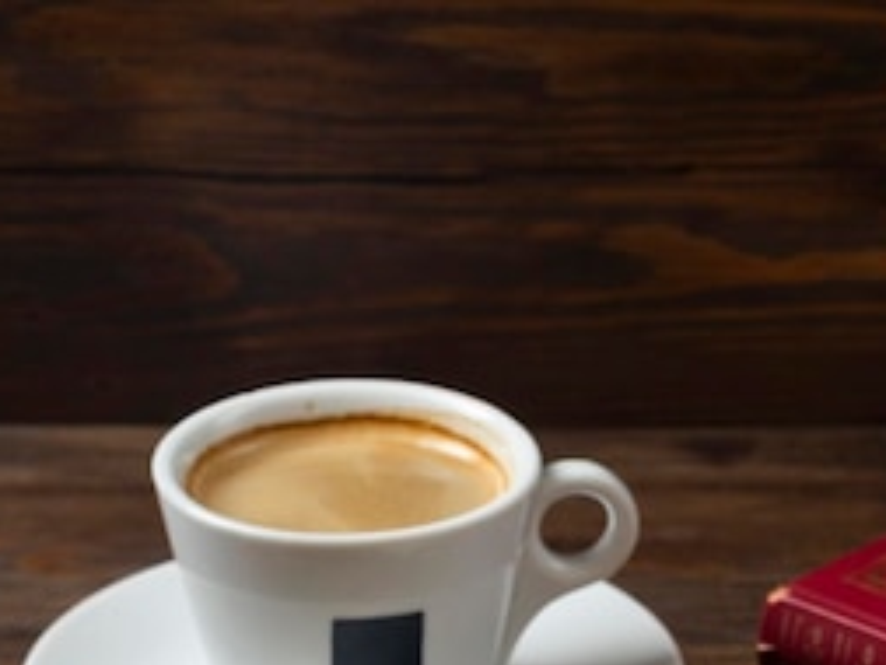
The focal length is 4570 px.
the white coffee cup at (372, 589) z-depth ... 96cm
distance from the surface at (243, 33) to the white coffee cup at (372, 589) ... 25cm
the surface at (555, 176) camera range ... 119cm
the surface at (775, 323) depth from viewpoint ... 122cm
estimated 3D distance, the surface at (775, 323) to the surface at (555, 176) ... 7cm
